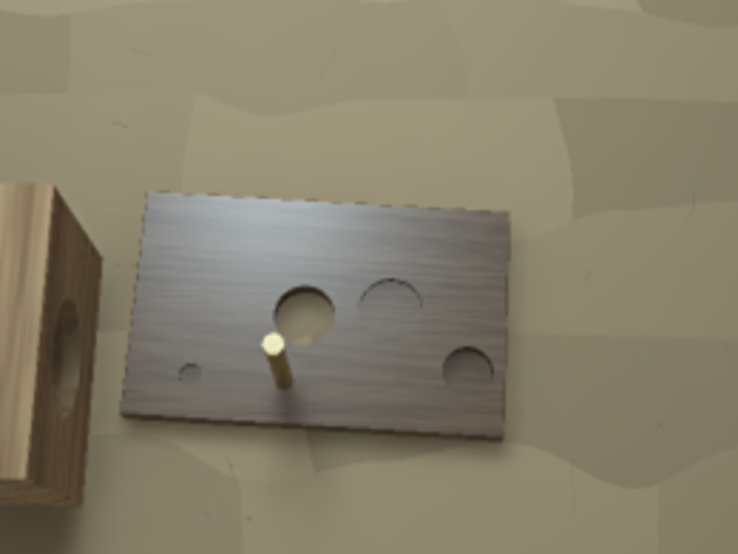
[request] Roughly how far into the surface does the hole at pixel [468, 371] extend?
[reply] 7 mm
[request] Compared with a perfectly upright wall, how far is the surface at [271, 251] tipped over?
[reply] 90°
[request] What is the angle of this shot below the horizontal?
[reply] 74°
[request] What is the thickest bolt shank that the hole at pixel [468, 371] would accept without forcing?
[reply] 21 mm
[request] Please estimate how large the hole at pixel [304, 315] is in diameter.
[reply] 26 mm
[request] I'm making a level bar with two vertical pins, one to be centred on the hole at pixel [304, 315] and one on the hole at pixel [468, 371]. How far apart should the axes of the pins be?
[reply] 72 mm
